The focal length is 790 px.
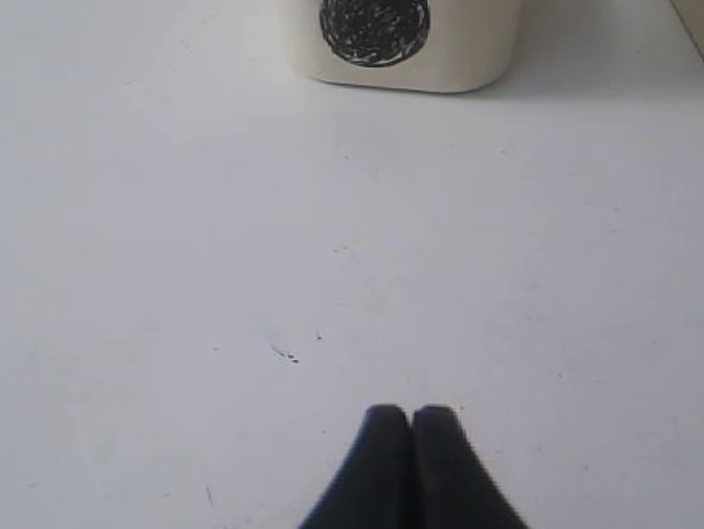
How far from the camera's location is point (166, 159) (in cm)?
45.1

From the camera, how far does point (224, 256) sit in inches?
15.06

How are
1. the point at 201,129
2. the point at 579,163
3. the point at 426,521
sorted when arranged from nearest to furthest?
the point at 426,521 → the point at 579,163 → the point at 201,129

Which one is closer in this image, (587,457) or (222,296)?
(587,457)

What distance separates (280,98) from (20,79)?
0.560ft

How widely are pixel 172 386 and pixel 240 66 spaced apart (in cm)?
28.6

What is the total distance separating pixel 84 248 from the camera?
390 mm

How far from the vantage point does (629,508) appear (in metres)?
0.270

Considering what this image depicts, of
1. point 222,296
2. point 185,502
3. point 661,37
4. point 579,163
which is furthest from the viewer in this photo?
point 661,37

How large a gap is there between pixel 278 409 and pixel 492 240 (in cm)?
14.4

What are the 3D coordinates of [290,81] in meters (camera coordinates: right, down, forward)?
(-0.040, -0.120, 0.521)

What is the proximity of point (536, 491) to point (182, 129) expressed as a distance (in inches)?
12.02

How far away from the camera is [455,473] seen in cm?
9.4

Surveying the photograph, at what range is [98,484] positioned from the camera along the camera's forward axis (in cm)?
28.4

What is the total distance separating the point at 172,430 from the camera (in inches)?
11.87

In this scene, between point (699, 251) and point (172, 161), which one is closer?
point (699, 251)

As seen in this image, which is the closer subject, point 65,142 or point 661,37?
point 65,142

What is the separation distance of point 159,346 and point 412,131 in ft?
0.695

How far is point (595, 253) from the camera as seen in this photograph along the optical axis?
0.380 meters

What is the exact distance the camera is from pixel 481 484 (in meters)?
0.090

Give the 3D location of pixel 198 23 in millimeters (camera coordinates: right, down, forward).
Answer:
(-113, -178, 592)

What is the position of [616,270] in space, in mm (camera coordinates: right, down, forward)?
(126, 3, 370)
